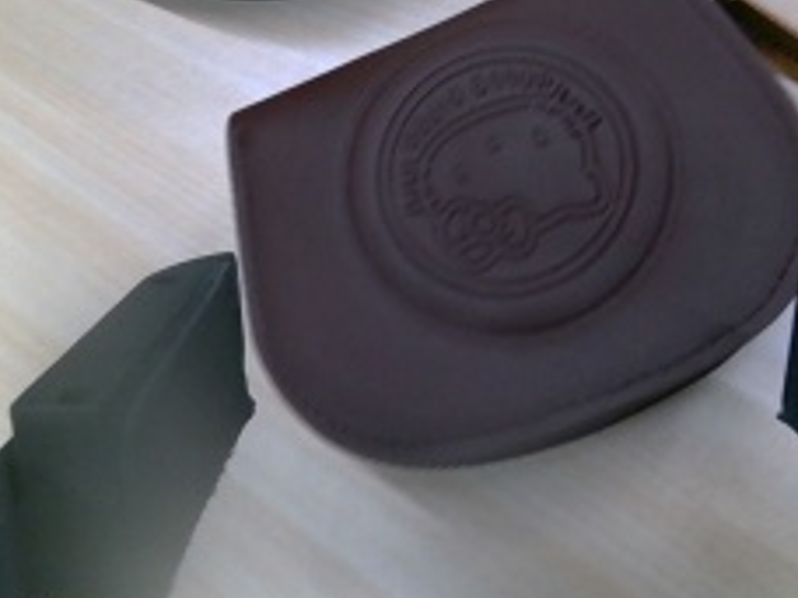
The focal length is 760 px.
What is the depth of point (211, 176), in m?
0.188
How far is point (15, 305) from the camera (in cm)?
19.4
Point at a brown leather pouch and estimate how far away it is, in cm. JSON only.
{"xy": [526, 190], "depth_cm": 13.9}
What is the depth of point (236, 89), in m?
0.192
